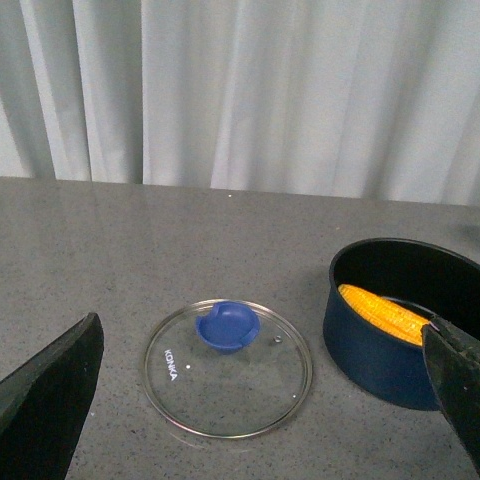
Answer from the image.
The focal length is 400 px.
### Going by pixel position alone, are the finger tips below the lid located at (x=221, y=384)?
no

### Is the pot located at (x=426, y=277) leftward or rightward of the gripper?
right

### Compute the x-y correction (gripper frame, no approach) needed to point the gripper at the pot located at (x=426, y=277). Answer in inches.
right by 8.7, down by 7.3

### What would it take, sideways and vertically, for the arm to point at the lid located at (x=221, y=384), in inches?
left by 0.4, down by 9.2

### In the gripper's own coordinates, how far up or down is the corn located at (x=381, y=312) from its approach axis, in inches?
down by 6.7

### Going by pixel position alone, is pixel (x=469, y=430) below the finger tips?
yes

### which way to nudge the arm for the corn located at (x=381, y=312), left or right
right

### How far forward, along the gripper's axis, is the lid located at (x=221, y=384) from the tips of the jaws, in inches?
7.2

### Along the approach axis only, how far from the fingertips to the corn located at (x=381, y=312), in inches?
8.4

